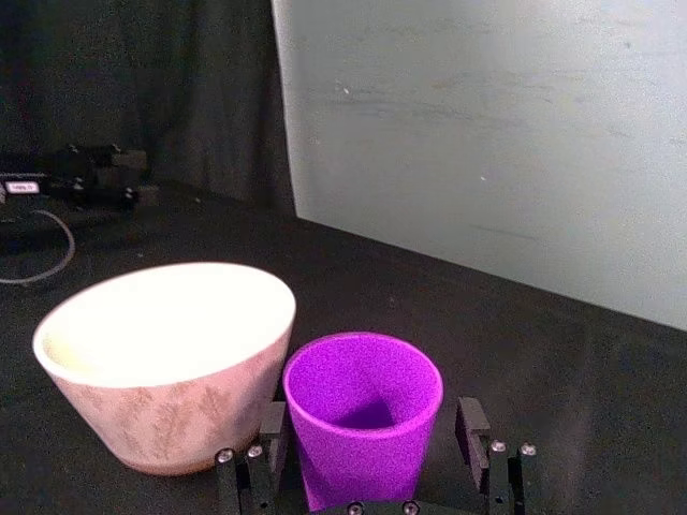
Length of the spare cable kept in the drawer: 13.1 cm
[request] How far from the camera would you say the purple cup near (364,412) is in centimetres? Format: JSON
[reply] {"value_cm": 21.6}
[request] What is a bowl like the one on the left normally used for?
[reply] It is normally used for holding or serving food.
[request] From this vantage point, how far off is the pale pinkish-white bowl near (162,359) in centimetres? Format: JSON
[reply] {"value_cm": 28.6}
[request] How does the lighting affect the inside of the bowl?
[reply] It looks overexposed, almost pure white.
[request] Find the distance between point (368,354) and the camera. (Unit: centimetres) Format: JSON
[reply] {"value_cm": 20.6}
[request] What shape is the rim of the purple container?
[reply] The rim of the purple container is round.
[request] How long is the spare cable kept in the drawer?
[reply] The spare cable kept in the drawer is 13.1 cm long.
